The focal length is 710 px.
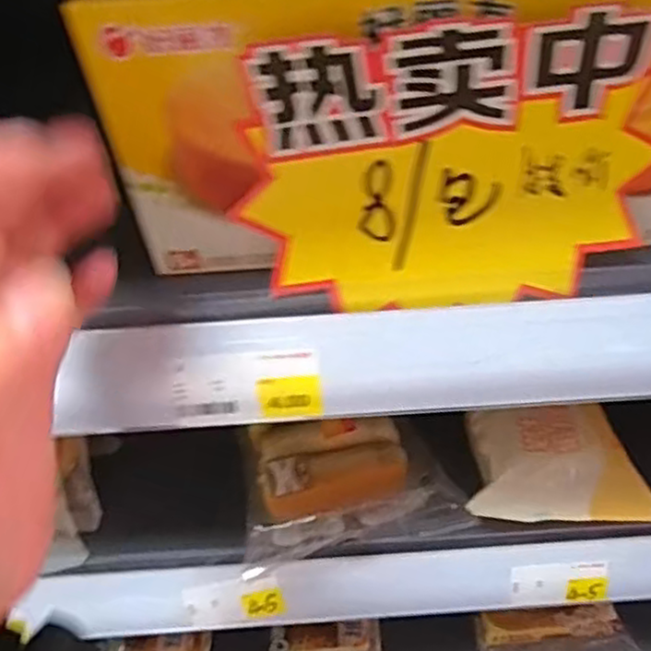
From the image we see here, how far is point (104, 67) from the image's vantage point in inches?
9.99

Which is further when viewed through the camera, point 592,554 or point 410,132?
point 592,554

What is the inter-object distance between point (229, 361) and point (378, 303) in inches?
2.53

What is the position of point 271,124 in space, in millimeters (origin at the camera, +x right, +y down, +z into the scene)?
(-17, -68, 260)

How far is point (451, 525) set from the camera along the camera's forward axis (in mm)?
401

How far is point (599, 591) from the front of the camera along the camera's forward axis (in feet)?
1.367

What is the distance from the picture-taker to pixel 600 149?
0.862 ft

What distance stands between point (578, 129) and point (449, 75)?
53 mm

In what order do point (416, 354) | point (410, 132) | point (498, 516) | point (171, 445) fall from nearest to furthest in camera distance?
1. point (410, 132)
2. point (416, 354)
3. point (498, 516)
4. point (171, 445)

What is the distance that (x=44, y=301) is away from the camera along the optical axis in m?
0.182

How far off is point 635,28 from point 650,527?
29.0 centimetres

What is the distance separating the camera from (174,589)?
0.433 metres

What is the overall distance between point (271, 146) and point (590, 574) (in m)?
0.320

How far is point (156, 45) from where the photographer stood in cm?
24.7

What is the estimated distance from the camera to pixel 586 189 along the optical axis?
0.270m

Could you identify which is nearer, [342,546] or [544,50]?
[544,50]

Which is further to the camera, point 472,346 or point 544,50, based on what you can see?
point 472,346

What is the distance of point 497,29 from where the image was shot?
22.9cm

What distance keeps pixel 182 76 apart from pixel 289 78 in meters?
0.036

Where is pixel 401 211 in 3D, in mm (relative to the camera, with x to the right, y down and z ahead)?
(30, -42, 278)

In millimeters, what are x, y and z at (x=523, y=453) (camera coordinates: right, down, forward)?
(116, 75, 402)

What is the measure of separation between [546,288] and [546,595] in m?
0.231

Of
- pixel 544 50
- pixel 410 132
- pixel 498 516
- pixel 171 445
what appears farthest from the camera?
pixel 171 445
